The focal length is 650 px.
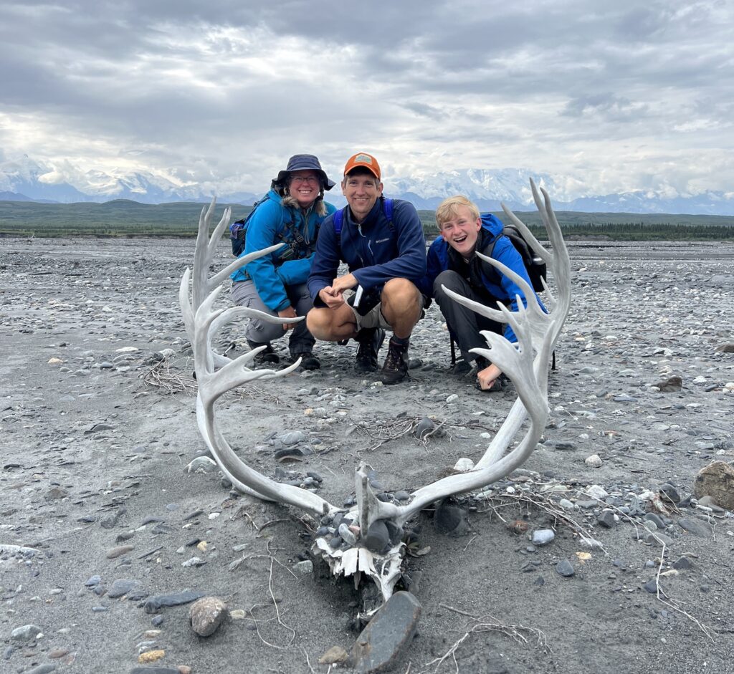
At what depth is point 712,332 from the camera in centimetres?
865

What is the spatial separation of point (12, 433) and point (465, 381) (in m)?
4.06

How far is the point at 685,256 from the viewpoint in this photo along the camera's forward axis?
28156mm

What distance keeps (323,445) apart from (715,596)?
8.73ft

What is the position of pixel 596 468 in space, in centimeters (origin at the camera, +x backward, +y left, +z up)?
(-425, -151, -87)

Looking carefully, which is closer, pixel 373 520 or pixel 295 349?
pixel 373 520

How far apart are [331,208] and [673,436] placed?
14.3 ft

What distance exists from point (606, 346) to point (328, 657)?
252 inches

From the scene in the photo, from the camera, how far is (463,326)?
6.11 m

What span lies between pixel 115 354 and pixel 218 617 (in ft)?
18.7

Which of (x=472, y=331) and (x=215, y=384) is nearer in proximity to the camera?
(x=215, y=384)

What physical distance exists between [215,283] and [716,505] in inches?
130

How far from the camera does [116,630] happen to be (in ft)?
9.55

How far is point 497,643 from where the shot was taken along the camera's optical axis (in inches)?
111

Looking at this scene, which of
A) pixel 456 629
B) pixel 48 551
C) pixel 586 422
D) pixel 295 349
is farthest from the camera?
pixel 295 349

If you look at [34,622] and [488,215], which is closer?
[34,622]

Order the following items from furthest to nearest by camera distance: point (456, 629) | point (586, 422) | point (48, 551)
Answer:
point (586, 422) > point (48, 551) > point (456, 629)

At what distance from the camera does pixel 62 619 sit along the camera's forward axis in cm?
297

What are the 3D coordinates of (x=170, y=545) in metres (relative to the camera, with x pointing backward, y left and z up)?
(-3.54, 1.07, -1.14)

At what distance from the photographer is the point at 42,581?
3.25 metres

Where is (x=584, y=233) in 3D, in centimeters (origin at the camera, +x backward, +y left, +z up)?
(-5741, -1927, 914)

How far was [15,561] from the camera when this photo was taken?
340 cm

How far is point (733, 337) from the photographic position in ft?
26.9
